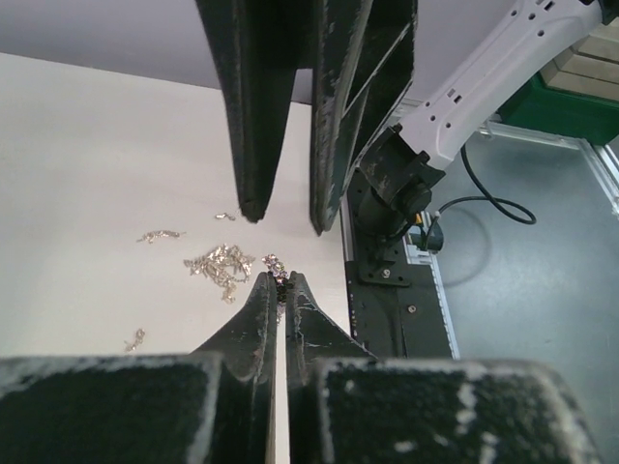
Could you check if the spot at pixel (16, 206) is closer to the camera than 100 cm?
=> Yep.
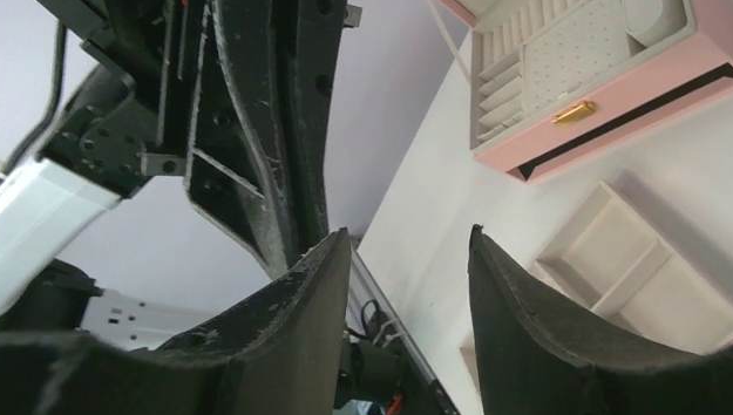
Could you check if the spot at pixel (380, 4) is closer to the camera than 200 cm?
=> Yep.
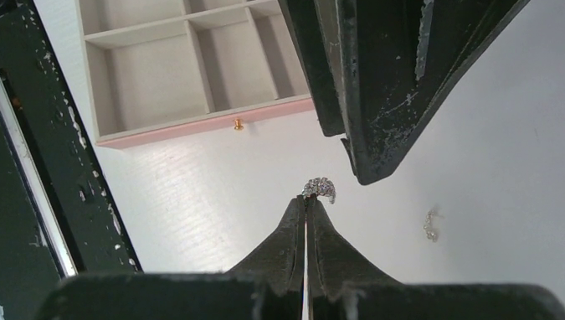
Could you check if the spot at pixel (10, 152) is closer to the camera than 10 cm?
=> Nope.
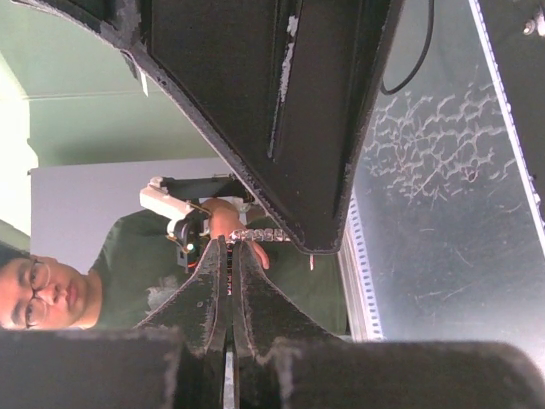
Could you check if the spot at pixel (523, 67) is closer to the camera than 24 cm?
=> Nope.
